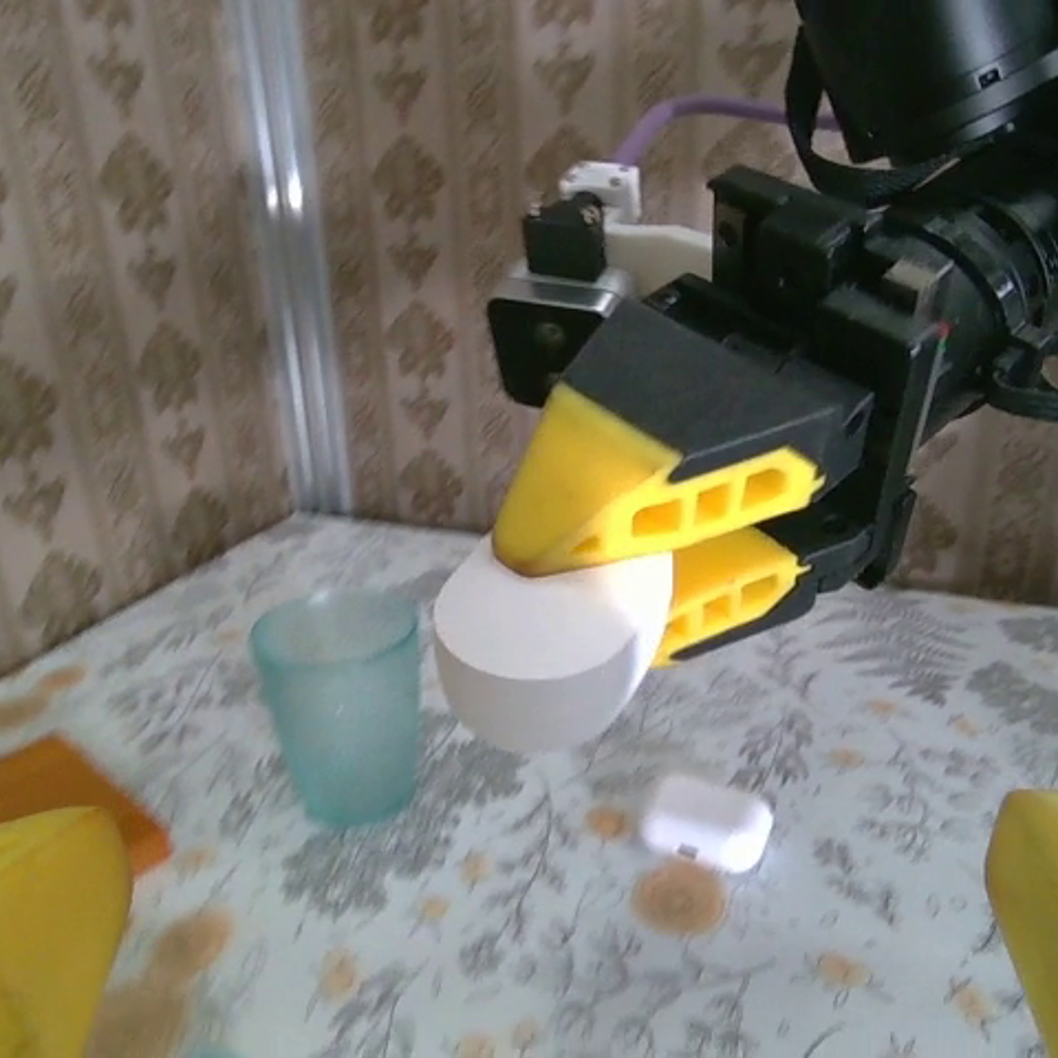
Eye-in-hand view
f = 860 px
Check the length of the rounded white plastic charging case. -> Judging from the image, the rounded white plastic charging case is about 5.6 cm long.
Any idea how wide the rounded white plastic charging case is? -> From the image, the width of the rounded white plastic charging case is estimated at 3.6 cm.
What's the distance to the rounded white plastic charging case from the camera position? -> Looking through the camera, the rounded white plastic charging case is about 37.9 cm away.
